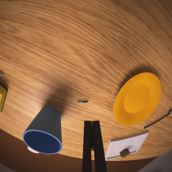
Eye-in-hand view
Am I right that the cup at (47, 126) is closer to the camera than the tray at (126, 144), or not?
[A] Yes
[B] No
A
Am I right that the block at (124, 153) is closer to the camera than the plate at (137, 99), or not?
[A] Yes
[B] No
B
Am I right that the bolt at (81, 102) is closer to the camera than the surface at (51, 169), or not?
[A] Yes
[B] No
A
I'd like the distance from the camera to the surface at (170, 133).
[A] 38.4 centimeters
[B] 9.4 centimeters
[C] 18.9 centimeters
A
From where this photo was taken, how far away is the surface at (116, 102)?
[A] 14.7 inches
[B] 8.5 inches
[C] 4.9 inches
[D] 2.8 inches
B
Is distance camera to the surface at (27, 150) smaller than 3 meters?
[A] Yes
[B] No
A
